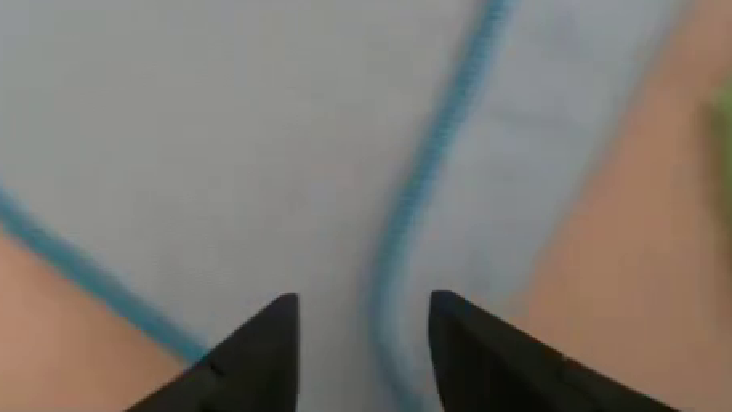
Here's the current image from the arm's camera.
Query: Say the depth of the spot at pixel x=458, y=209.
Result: 5.4 in
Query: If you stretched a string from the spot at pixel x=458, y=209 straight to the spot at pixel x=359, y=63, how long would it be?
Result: 1.8 in
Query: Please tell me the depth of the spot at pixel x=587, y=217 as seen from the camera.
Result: 5.5 in
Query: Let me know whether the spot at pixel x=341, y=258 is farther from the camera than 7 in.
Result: Nope
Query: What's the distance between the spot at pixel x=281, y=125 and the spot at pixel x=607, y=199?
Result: 3.4 in
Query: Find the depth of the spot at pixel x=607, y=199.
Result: 5.5 in
